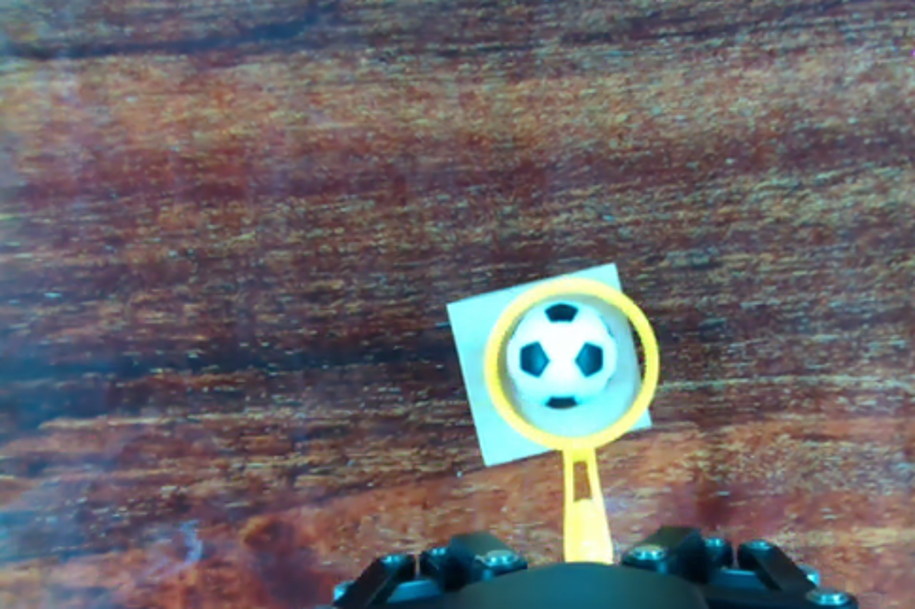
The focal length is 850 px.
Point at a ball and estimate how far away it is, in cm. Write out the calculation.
Position in the image: (562, 350)
Edges: (507, 354), (617, 354)
Span in the image = 617 - 507 = 110 px
Actual span ≈ 3.4 cm
Depth = focal length * actual span / span in the image = 850 * 3.4 / 110 = 26.3 cm
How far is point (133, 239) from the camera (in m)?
0.347
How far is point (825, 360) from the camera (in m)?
0.357
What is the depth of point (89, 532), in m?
0.356
